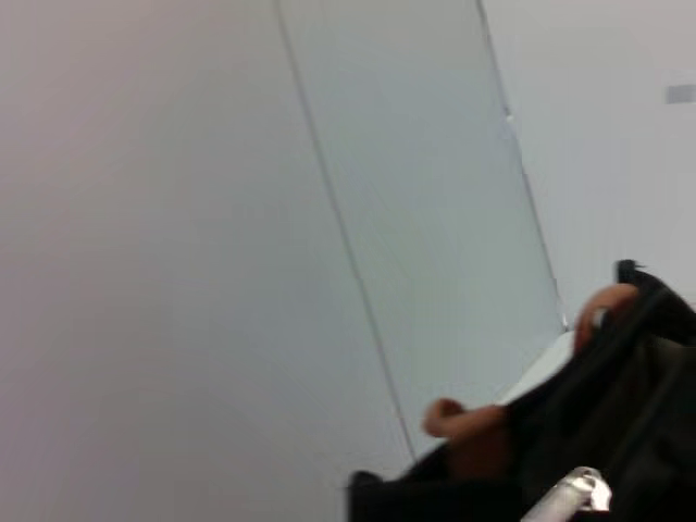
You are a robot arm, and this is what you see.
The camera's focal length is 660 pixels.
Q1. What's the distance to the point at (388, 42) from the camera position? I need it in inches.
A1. Roughly 23 in.

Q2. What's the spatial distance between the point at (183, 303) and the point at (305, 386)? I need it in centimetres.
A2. Roughly 12 cm.

